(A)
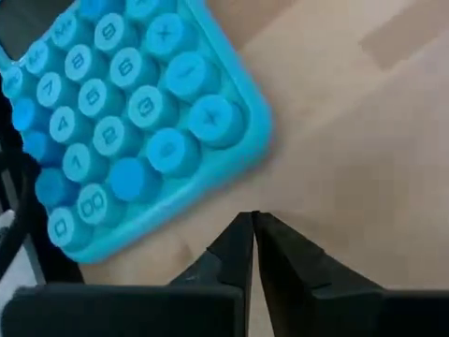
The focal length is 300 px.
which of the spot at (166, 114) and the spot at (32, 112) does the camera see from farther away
spot at (32, 112)
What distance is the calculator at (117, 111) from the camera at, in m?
0.137
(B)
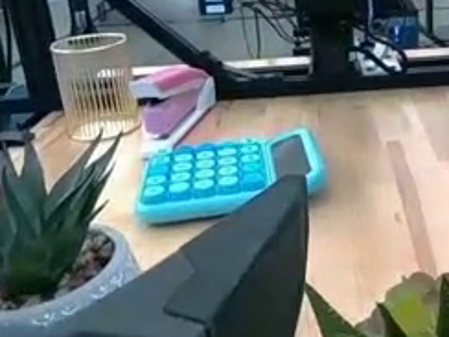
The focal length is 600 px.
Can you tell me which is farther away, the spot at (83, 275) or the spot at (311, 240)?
spot at (311, 240)
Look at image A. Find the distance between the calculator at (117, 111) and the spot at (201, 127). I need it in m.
0.047
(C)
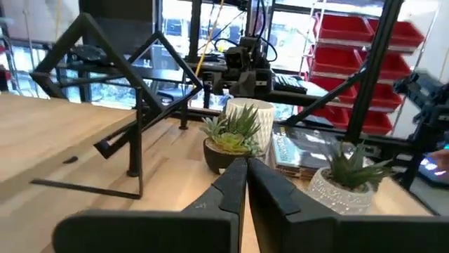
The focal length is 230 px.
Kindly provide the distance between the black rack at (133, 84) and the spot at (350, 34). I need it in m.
2.984
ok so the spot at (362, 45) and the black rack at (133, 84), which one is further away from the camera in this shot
spot at (362, 45)
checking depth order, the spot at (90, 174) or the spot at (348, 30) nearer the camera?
spot at (90, 174)
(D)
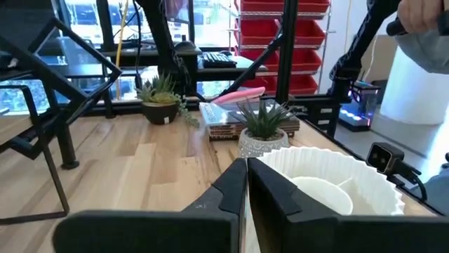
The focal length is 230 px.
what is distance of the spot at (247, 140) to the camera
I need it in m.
0.440
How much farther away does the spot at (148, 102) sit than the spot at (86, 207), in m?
0.320
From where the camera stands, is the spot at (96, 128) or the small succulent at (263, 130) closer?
small succulent at (263, 130)
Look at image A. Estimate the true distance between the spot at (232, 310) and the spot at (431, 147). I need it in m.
0.104
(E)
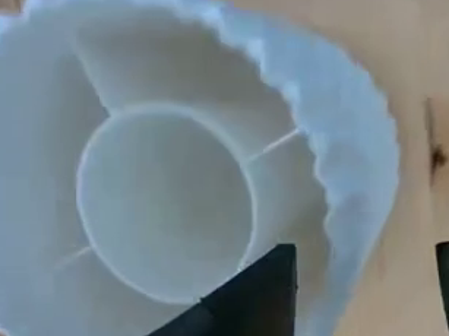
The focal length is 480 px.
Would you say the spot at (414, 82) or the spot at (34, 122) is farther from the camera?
spot at (414, 82)
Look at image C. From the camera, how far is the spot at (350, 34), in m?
2.662
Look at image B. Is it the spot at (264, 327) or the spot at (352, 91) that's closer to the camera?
spot at (264, 327)
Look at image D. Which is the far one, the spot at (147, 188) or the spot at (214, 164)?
spot at (214, 164)
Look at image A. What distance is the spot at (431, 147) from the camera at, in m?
0.107
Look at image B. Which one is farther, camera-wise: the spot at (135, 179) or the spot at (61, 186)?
spot at (135, 179)
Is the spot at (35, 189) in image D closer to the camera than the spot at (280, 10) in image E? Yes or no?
no
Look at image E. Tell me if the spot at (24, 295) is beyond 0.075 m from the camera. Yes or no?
yes
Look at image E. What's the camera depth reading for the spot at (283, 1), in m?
0.225
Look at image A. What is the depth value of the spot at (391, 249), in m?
0.109
